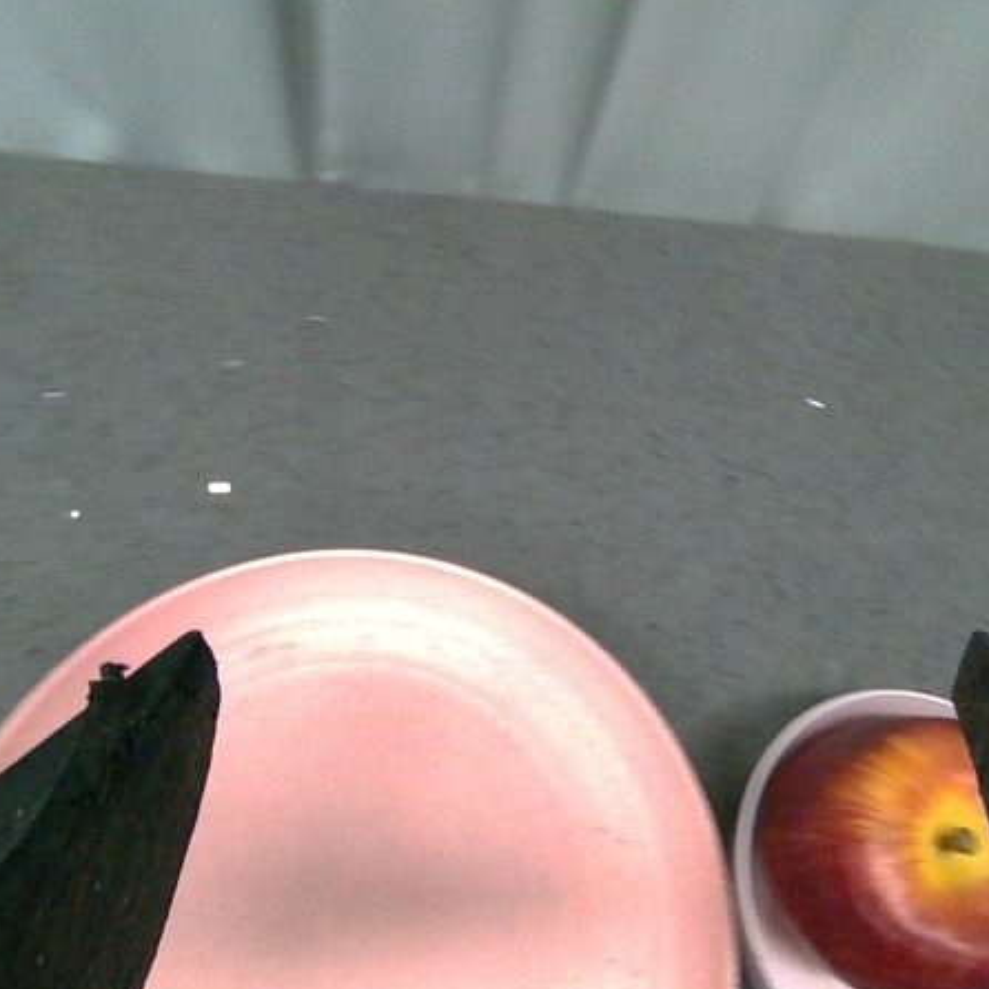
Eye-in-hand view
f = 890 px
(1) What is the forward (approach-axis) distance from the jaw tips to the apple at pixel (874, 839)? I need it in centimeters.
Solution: 7.8 centimeters in the pointing direction.
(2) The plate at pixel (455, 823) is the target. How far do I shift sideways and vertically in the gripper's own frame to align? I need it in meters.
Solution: It's 0.023 meters left and 0.164 meters down.
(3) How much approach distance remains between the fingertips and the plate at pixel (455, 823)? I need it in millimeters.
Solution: Still 115 millimeters.
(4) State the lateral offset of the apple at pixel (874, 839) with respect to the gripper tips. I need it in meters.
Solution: About 0.091 meters right.
